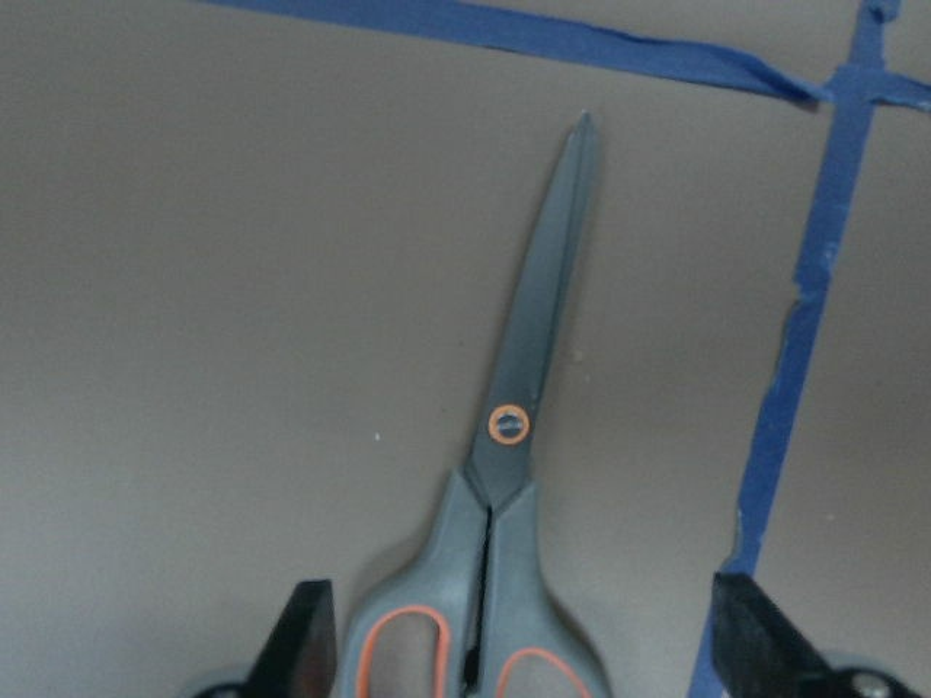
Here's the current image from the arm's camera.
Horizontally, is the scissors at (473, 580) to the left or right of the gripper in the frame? Left
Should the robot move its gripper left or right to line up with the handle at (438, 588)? Left
